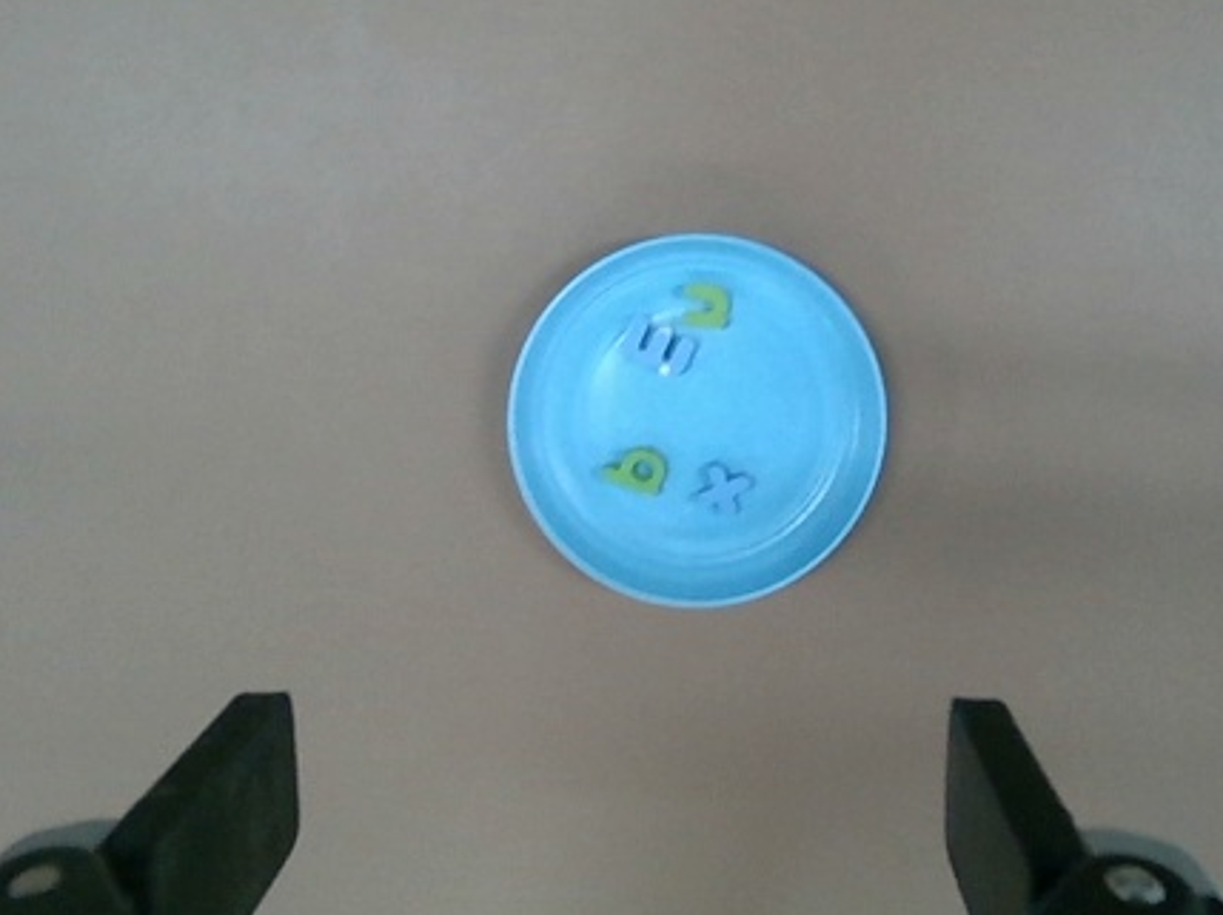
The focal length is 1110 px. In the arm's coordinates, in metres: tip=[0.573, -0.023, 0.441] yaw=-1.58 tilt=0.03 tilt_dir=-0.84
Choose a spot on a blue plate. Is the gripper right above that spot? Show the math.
Blue plate: at (697, 389)
Spot straight below the gripper: (655, 402)
Gap right in the image ≈ 0.023 m
Gap up in the image ≈ 0.007 m
Image right, in the arm's axes = (cos(yaw), sin(yaw)) = (cos(-1.58), sin(-1.58)) = (-0.009, -1.000)
Image up, in the arm's axes = (-sin(yaw), cos(yaw)) = (1.000, -0.009)
Move = gap right × image right + gap up × image up = 0.023 × (-0.009, -1.000) + 0.007 × (1.000, -0.009) = (0.007, -0.023) m
Goal = tip + move = (0.573, -0.023) + (0.007, -0.023) = (0.580, -0.046) m
Distance to move = √(0.007² + (-0.023)²) = 0.024 m
Lined up (within 0.02 m)? 0.024 ≥ 0.02, so no
